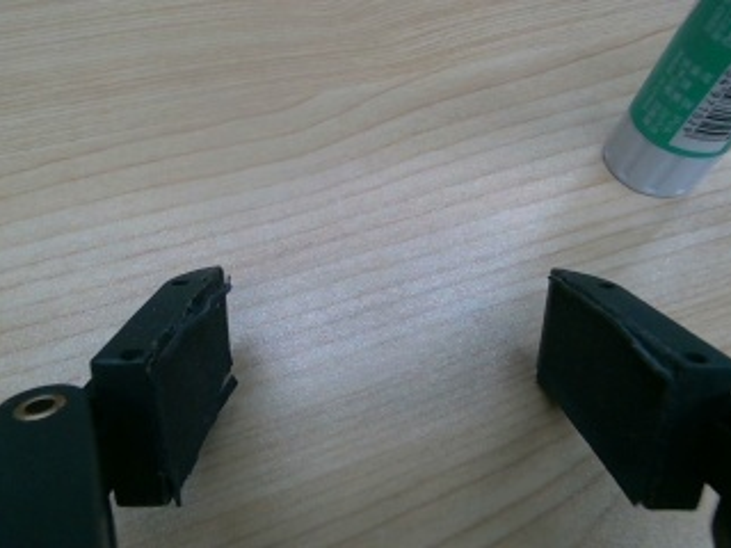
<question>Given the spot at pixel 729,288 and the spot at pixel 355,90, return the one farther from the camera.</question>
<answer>The spot at pixel 355,90</answer>
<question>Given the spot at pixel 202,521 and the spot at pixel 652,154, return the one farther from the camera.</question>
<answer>The spot at pixel 652,154</answer>
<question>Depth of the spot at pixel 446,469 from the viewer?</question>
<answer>About 9.7 cm</answer>
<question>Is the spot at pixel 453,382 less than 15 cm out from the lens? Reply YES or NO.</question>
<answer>YES</answer>
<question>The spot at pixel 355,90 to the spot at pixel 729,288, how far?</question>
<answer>About 11.0 cm</answer>
